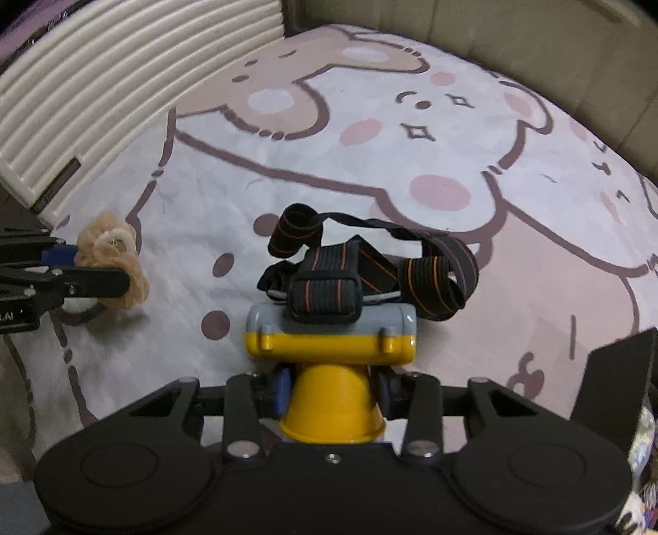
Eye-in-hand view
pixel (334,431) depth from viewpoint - 93 mm
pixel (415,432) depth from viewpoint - 62 mm
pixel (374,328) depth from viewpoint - 103 mm
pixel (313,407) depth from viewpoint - 98 mm
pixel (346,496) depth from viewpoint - 44 mm
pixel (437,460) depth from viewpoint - 52 mm
